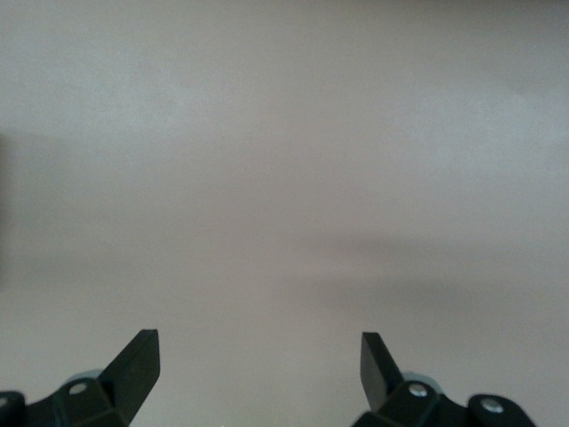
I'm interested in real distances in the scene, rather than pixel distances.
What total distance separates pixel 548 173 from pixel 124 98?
0.678 meters

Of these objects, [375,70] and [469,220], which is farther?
[469,220]

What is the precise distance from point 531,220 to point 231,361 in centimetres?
55.2

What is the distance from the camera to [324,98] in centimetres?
52.2

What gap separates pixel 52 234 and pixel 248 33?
0.432 meters

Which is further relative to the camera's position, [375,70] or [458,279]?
[458,279]

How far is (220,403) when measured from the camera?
1.924 ft

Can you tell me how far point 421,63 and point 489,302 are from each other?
408 mm

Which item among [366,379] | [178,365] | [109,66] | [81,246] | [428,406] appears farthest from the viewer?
[178,365]

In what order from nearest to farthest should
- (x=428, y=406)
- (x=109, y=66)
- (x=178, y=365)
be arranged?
(x=428, y=406) < (x=109, y=66) < (x=178, y=365)

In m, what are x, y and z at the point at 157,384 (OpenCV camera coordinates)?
(-0.217, 0.286, 0.575)

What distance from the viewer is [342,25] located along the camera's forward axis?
1.664ft

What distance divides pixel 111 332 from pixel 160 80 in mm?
408

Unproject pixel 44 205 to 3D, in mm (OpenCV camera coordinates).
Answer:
(-376, -14, 527)

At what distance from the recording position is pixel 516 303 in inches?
22.99

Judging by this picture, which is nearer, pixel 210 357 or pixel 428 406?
pixel 428 406

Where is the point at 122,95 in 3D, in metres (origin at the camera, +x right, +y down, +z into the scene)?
(-0.245, -0.177, 0.508)

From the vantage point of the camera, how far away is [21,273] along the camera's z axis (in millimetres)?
542

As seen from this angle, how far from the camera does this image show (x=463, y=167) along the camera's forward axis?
0.547 metres

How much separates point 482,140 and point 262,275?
1.349 ft

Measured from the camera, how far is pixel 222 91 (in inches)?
20.22

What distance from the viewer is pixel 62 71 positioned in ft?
1.639

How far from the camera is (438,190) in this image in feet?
1.807
